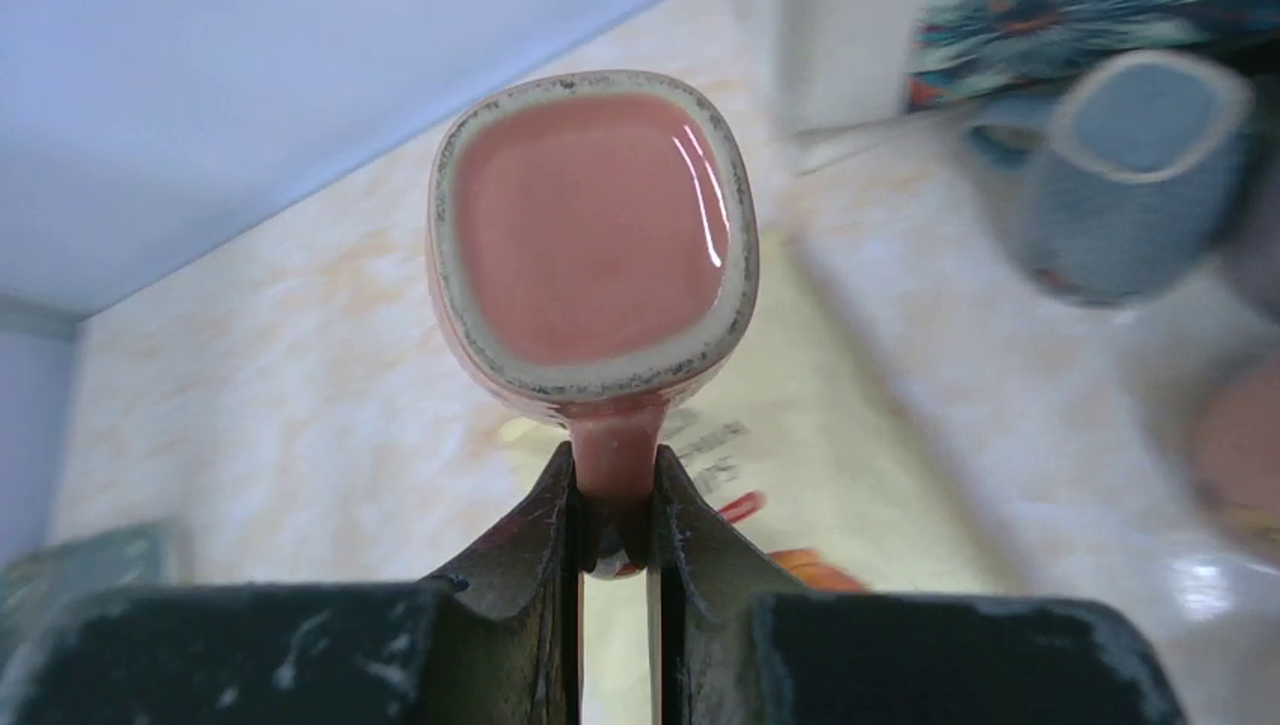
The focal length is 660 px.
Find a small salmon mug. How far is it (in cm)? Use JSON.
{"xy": [593, 271], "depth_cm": 9.2}
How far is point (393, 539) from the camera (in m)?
0.423
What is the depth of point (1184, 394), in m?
0.248
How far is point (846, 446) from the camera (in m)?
0.280
